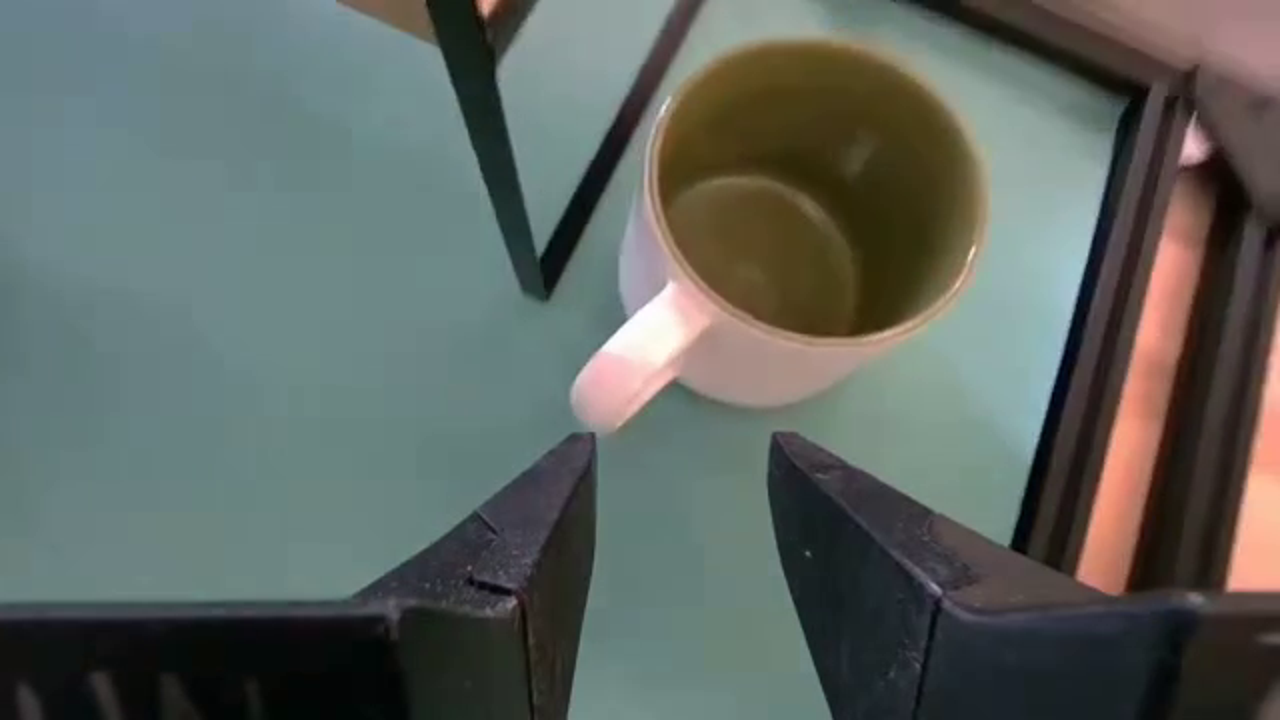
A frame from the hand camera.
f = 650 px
What is the length of the handle at its widest or tallest, whichever is longer? Answer in a sentence. Answer: I'd say 0.046 m.
how wide the handle is? Tell me briefly. Answer: Around 0.020 m, I'd say.
How far back from the lens is the plain white mug? Tell me briefly. Answer: Somewhere near 0.182 m.
